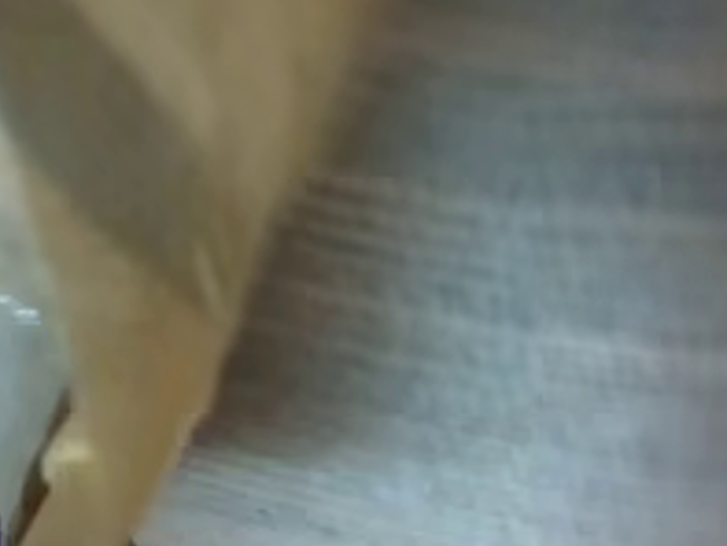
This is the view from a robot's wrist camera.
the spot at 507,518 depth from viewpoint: 202 mm
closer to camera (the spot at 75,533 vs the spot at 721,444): the spot at 75,533
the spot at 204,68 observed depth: 168 mm
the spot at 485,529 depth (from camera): 204 mm
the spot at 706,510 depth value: 193 mm
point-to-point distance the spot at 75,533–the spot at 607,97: 100 mm
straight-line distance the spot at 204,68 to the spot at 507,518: 86 mm
